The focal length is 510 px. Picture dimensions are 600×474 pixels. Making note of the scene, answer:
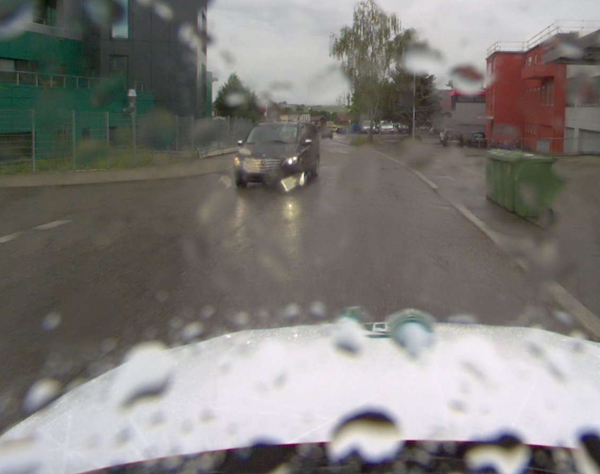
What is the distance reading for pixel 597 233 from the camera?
6.96 meters

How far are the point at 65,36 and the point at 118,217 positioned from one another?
1260 inches

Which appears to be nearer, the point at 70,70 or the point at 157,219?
the point at 157,219

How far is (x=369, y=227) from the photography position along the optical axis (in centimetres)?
824

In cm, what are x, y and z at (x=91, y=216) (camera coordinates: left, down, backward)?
(375, -44, -1030)

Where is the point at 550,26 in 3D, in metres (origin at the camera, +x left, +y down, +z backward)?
(-20.37, -16.53, -37.18)

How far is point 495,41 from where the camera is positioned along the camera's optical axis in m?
47.1

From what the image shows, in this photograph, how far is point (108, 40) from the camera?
120ft

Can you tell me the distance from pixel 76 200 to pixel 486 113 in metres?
51.9

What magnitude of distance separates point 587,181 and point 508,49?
155 ft

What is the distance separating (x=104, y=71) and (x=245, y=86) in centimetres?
4117

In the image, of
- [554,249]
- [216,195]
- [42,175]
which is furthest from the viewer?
[42,175]

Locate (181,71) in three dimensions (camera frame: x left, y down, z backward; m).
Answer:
(8.53, -11.80, -37.44)

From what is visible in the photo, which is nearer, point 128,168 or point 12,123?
point 128,168

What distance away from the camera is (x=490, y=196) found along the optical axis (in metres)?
10.7

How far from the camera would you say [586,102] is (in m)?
31.0

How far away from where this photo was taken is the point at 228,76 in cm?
6633

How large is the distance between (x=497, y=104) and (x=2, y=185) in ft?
146

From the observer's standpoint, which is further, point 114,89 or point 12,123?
point 114,89

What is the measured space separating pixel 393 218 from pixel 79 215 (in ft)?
19.6

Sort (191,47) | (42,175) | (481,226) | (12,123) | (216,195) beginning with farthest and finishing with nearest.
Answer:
(191,47) > (12,123) > (42,175) > (216,195) > (481,226)

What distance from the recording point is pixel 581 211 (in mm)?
8710

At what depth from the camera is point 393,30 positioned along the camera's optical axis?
46668 millimetres
